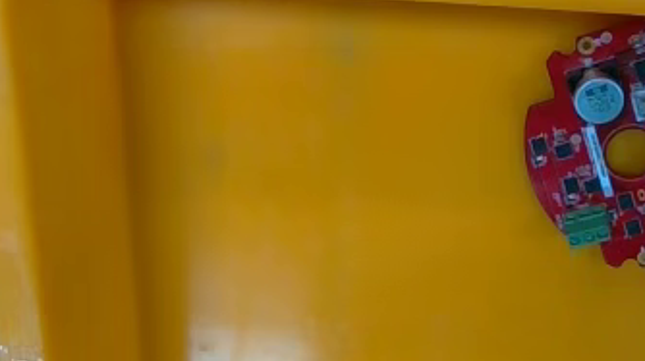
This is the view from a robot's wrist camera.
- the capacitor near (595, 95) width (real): 17 millimeters
